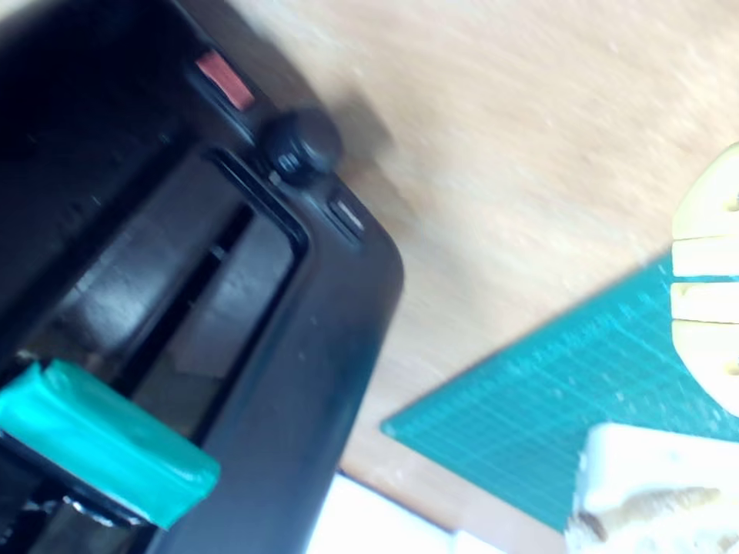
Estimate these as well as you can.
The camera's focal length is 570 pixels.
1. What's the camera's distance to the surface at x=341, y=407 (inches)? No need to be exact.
10
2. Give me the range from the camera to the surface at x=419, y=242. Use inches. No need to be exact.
15
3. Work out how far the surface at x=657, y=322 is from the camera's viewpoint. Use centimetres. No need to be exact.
35
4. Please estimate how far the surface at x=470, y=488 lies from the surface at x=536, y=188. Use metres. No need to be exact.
0.38
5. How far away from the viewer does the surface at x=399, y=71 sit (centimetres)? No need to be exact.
29
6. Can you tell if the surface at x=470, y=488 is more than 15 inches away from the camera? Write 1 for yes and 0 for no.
1
